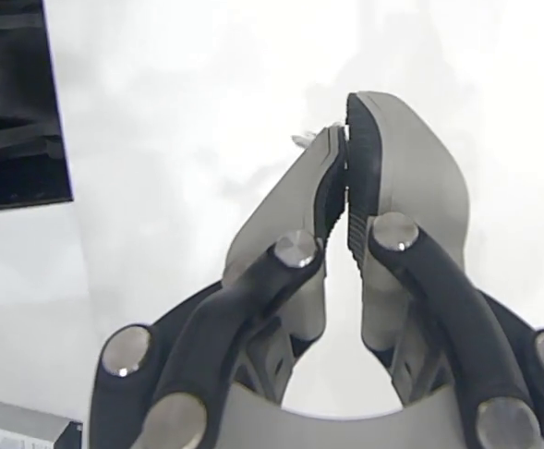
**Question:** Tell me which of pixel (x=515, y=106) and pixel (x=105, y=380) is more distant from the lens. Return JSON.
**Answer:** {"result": "pixel (x=515, y=106)"}

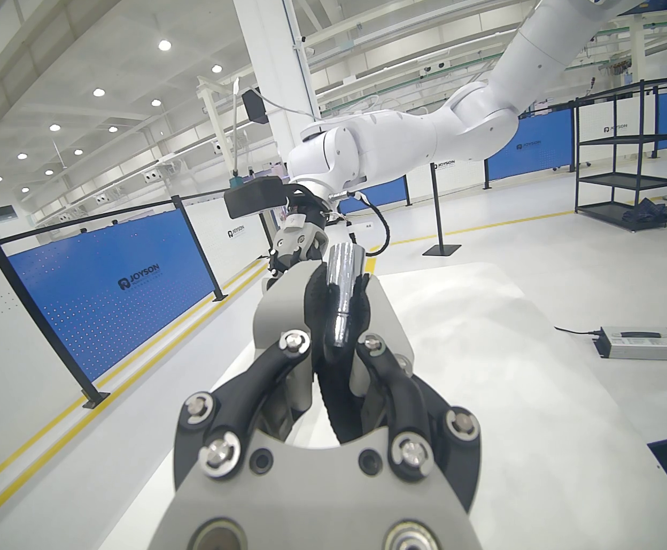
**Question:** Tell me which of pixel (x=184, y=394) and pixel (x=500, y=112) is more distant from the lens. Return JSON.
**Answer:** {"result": "pixel (x=184, y=394)"}

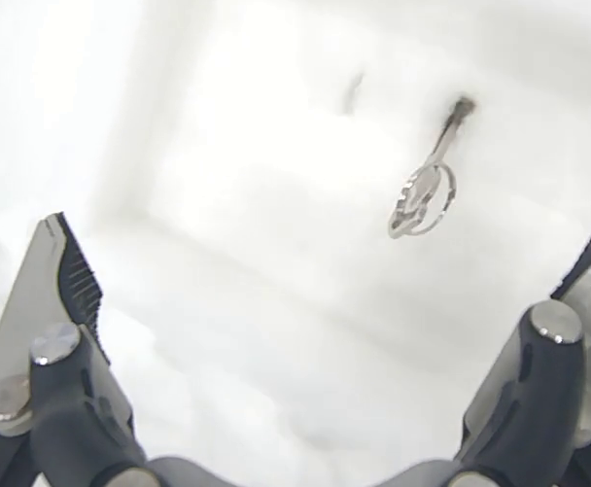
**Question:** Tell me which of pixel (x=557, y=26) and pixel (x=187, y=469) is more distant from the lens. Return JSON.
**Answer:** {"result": "pixel (x=557, y=26)"}

